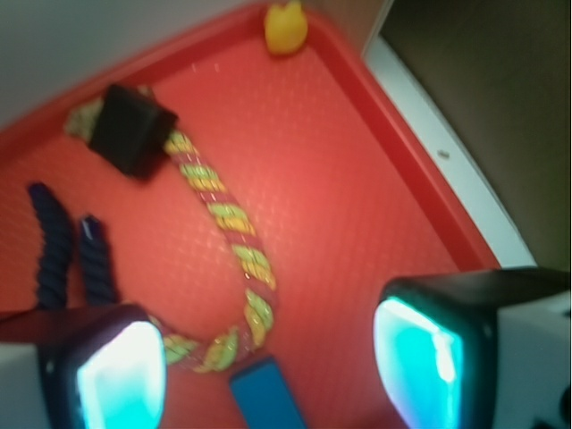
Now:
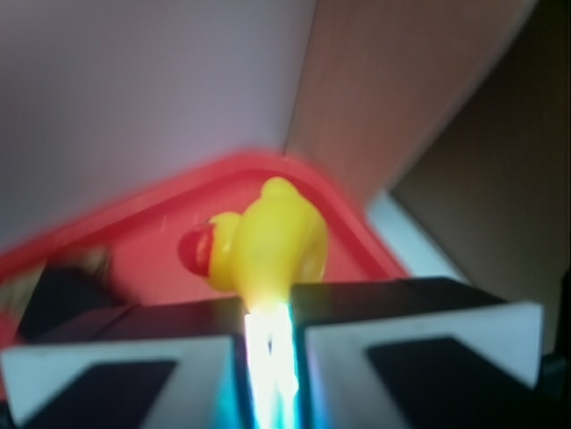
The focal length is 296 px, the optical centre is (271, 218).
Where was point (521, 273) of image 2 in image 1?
[500, 126]
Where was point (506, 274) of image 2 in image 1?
[488, 130]
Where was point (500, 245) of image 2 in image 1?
[485, 100]
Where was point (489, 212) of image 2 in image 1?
[476, 68]
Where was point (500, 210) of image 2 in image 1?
[484, 65]
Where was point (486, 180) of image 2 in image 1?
[474, 38]
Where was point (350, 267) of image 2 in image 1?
[352, 116]
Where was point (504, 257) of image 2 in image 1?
[487, 112]
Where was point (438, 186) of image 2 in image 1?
[437, 48]
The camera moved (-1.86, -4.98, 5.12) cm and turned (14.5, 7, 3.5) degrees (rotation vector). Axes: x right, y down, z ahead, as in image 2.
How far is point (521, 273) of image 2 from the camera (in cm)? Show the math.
Match in image 1: (500, 126)
Lens distortion: too large to triangulate
Depth by eye ≈ 15.6 cm
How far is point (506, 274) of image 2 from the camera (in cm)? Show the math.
Match in image 1: (488, 130)
Lens distortion: too large to triangulate
Depth by eye ≈ 16.4 cm
